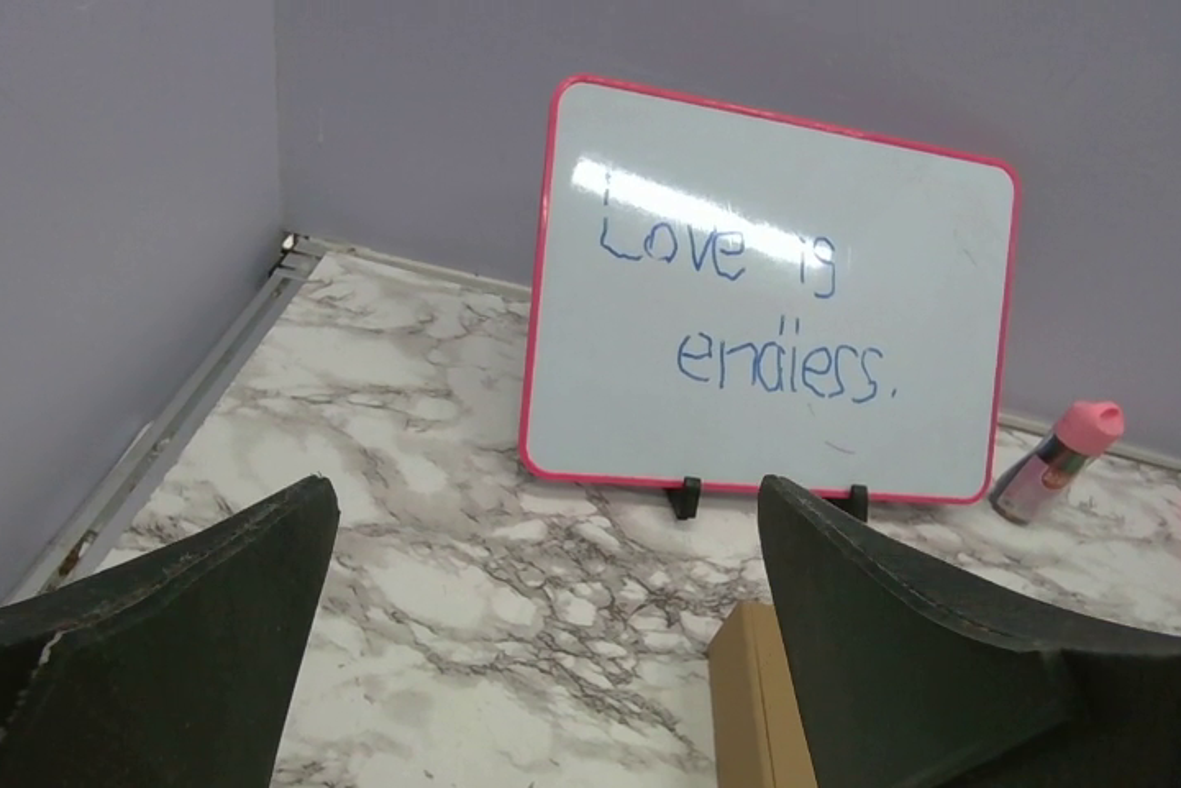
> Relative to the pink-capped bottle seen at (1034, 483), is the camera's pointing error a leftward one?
yes
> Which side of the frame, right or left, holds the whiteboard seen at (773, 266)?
right
